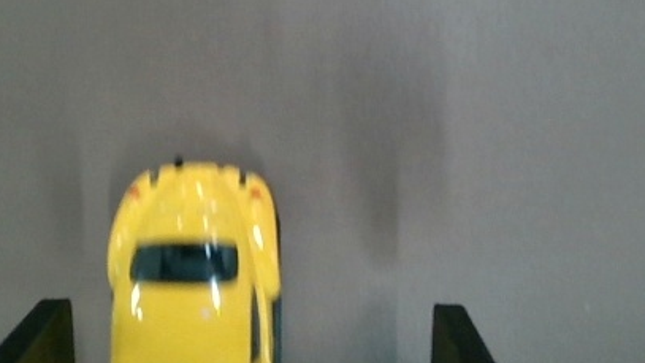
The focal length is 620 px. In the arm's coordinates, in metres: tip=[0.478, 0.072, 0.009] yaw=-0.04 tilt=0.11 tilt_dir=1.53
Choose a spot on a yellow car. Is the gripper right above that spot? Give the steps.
Yellow car: at (194, 257)
Spot straight below the gripper: (258, 317)
Gap right in the picture: about -0.014 m
Gap up in the picture: about 0.020 m
Picture right, in the arm's axes = (cos(yaw), sin(yaw)) = (cos(-0.04), sin(-0.04)) = (0.999, -0.040)
Picture up, in the arm's axes = (-sin(yaw), cos(yaw)) = (0.040, 0.999)
Move = gap right * picture right + gap up * picture up = -0.014 * (0.999, -0.040) + 0.020 * (0.040, 0.999) = (-0.013, 0.021) m
Target = tip + move = (0.478, 0.072) + (-0.013, 0.021) = (0.465, 0.093) m
Distance to move = sqrt((-0.013)^2 + 0.021^2) = 0.025 m
Lined up (within 0.02 m)? 0.025 >= 0.02, so no
